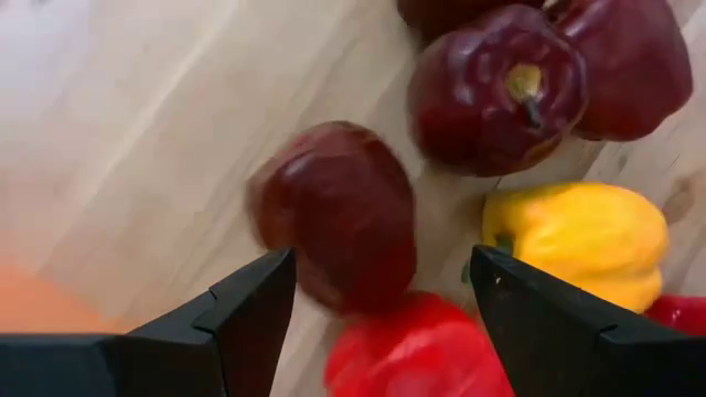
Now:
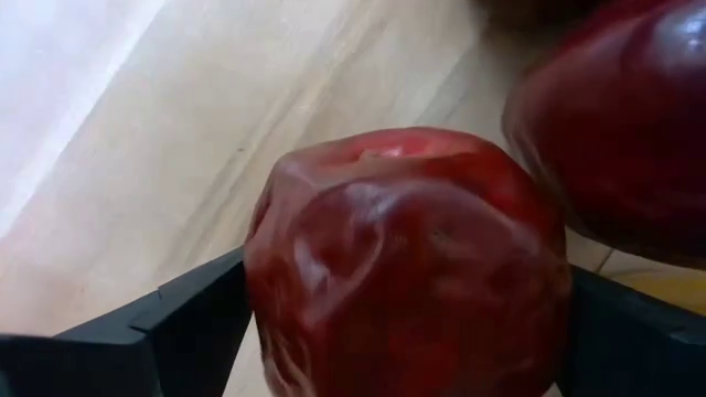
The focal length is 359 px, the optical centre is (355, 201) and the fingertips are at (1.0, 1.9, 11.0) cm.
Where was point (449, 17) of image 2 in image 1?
[397, 34]
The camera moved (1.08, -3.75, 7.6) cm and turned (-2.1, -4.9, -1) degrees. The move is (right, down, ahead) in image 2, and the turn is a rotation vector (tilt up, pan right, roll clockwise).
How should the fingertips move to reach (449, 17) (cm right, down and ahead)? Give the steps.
Match in image 1: (397, 34)
Lens distortion: small
Corrected for the turn = (397, 34) rotated by (2.1, 4.9, 1) degrees = (433, 16)
Parallax in x = 433 − 449 = -16 px
Pixels from centre = 433 − 355 = 78 px
Depth = (focal length × move right − pixels from centre × move ahead) / parallax = (359 × 1.08 − 78 × 7.6) / (-16) = (387.72 − 592.8) / (-16) = -205.08 / (-16) = 12.8 cm
Right of the camera = (x − centre x) × depth / focal length = (449 − 355) × 12.8 / 359 = 3.4 cm
Down from the camera = (y − centre y) × depth / focal length = (17 − 201) × 12.8 / 359 = -6.6 cm
Offset = (right, down, depth) − fingertips = (3.4, -6.6, 12.8) − (1.0, 1.9, 11.0) = (2.4, -8.5, 1.8) cm
Between the fingers? no
